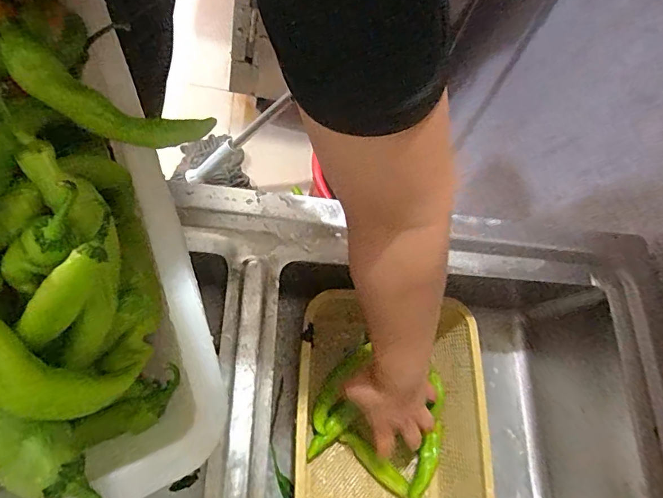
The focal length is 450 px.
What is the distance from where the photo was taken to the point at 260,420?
0.410 meters

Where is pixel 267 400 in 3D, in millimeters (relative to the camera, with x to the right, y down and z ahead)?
(-56, 133, 417)

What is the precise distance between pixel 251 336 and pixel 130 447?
0.451 ft

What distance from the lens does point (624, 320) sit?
0.542 meters

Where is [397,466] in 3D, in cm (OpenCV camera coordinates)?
(8.4, 27.1, 59.4)

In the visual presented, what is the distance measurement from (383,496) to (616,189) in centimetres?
53.0

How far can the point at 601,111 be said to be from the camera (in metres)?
0.687

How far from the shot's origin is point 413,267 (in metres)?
0.353

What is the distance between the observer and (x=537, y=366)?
2.236 feet

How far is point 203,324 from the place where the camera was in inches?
11.53

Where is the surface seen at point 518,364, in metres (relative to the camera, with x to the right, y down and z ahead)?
(0.274, 0.166, 0.672)

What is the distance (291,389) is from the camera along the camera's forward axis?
1.678 feet

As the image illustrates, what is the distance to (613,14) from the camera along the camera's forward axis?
0.709 meters

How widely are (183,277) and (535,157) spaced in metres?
0.777

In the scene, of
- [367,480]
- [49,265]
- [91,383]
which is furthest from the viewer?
[367,480]

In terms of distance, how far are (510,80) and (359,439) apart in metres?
0.808

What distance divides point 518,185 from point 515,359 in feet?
1.235

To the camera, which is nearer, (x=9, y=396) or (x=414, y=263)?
(x=9, y=396)

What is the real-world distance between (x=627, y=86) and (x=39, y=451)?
0.781 m

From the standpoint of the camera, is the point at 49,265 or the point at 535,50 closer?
the point at 49,265

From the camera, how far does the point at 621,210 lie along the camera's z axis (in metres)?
0.626

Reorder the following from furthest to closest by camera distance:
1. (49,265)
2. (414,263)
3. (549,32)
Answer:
(549,32)
(414,263)
(49,265)
